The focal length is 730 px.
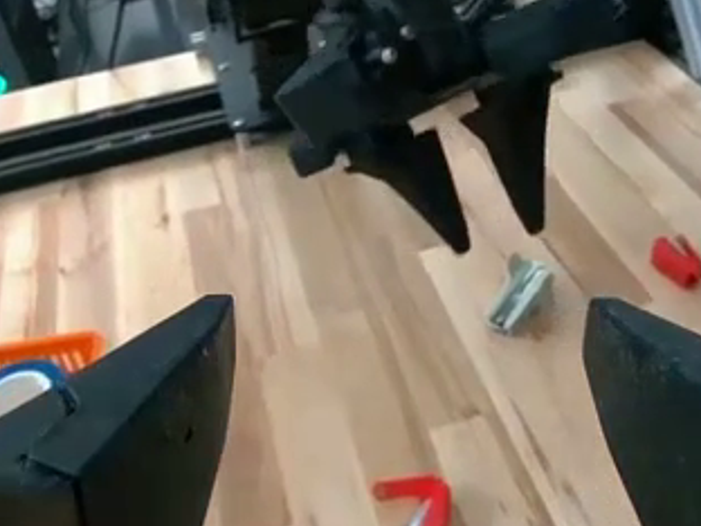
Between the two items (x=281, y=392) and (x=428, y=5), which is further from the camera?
(x=281, y=392)

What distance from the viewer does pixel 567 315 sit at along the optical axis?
49.1 cm

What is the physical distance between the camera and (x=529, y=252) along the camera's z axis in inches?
21.06

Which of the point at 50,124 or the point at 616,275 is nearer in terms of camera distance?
the point at 616,275

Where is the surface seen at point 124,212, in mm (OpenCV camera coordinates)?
(-191, -43, 614)

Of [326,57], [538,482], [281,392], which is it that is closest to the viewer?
[326,57]

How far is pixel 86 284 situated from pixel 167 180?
0.127 meters

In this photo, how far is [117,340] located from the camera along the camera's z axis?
51.4 cm

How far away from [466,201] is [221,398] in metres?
0.501

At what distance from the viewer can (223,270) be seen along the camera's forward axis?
55.3 centimetres

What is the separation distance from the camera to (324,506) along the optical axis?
413 millimetres

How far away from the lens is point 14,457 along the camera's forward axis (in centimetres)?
6.2

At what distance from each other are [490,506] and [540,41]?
247 millimetres

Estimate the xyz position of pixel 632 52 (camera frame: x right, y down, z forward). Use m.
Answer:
(0.282, -0.211, 0.716)

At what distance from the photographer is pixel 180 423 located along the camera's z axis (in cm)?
8.3

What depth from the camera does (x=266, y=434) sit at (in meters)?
0.449

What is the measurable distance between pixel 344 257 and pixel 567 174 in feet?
0.653

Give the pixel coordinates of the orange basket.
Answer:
[77, 351]
